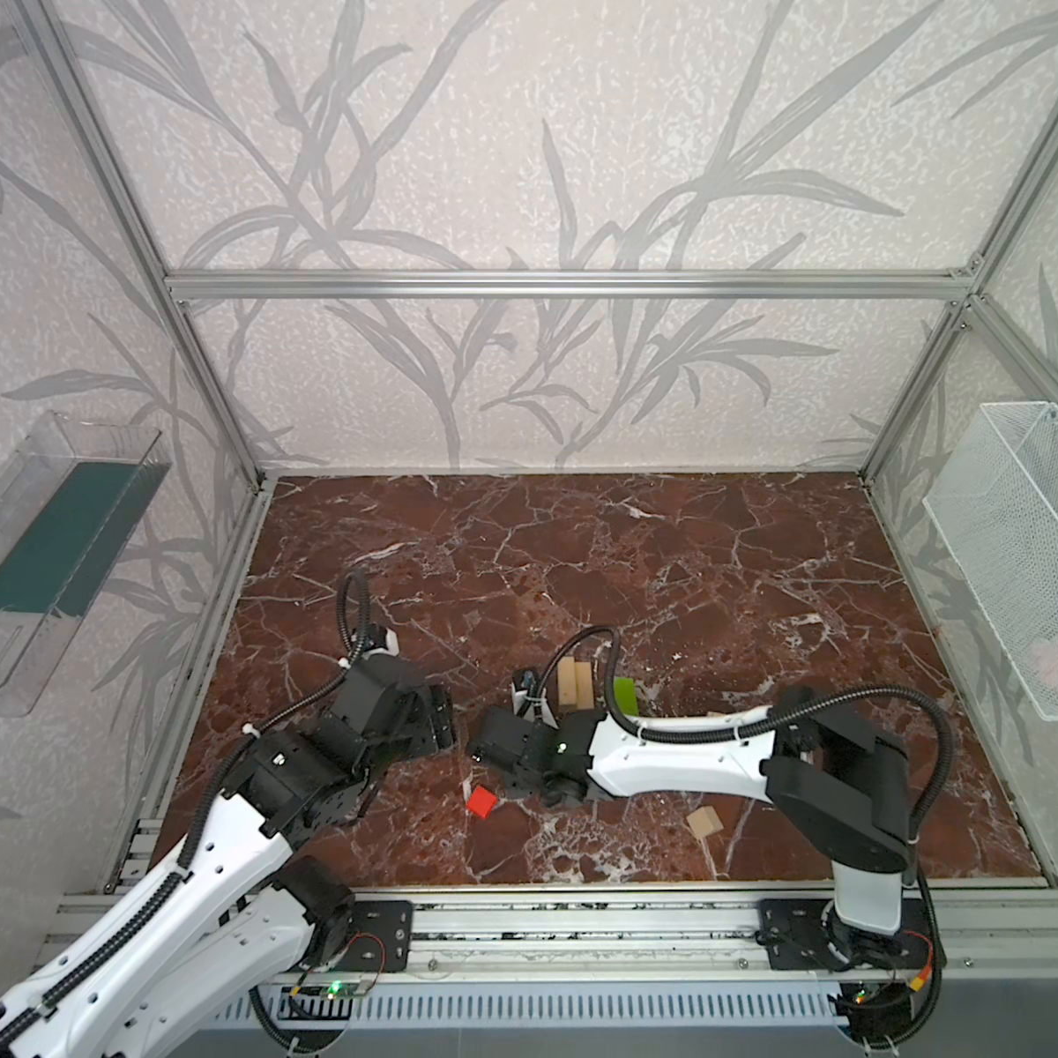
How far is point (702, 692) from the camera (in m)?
0.958
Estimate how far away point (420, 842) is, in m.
0.823
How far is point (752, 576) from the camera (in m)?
1.092
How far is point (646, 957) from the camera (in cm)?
74.2
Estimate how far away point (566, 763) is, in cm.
62.4
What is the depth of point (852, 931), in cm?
64.8
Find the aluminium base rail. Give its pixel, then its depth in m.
(593, 937), 0.765 m
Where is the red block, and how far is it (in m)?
(481, 800), 0.849 m
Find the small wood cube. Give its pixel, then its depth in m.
(705, 822), 0.826 m
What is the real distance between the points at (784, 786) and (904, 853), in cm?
9.7
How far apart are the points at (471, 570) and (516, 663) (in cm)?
19.5
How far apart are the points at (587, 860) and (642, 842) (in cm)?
7.3
